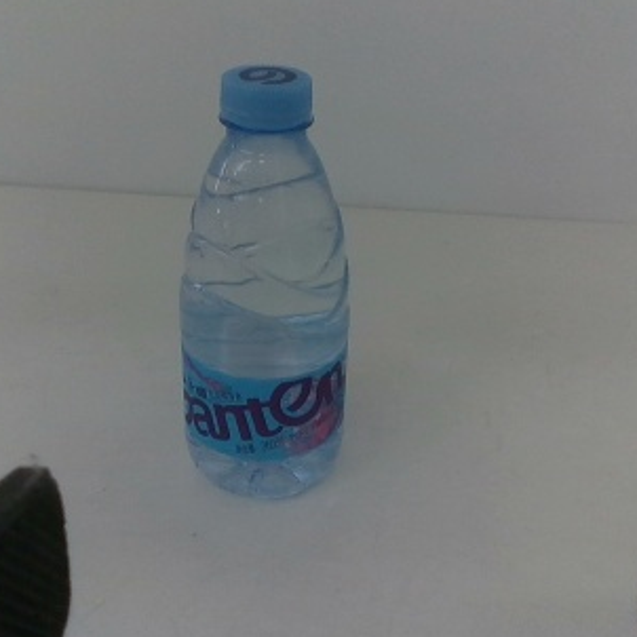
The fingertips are 17 centimetres off the table.
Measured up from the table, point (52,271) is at 0 centimetres.
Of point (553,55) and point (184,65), point (553,55) is higher.
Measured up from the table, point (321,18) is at 13 centimetres.
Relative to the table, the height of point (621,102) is 9 centimetres.
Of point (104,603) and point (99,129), point (99,129) is higher.
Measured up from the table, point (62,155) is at 3 centimetres.
